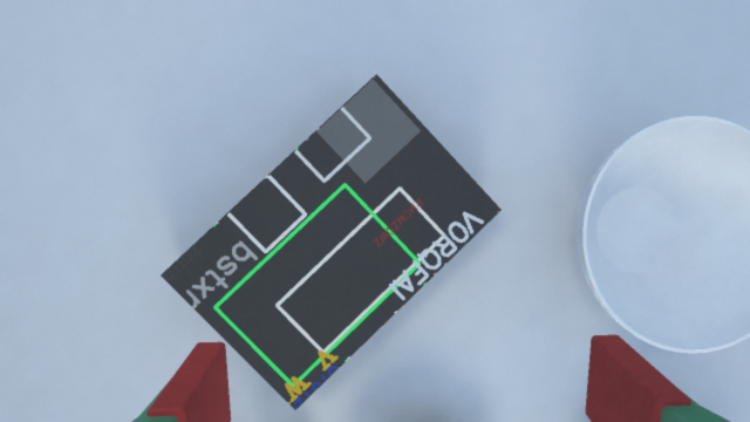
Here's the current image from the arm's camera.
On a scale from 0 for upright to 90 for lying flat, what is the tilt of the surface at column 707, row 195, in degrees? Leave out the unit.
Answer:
42
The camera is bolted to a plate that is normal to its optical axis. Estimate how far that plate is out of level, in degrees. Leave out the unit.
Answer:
5
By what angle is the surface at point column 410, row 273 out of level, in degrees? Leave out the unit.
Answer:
0
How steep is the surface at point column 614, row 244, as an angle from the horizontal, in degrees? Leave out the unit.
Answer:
0
